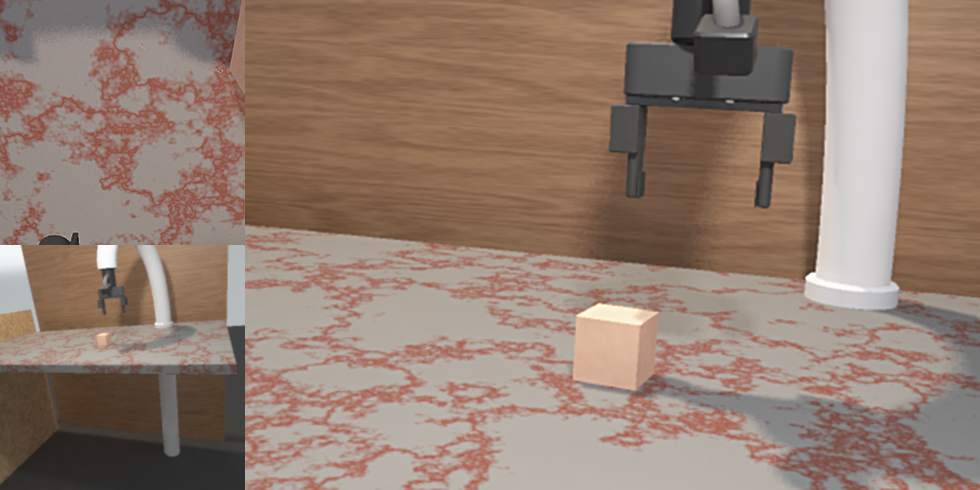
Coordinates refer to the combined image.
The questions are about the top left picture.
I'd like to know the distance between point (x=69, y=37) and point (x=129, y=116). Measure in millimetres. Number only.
48
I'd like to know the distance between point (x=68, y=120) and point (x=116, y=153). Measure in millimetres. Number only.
30
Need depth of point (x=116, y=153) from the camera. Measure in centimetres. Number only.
21.8
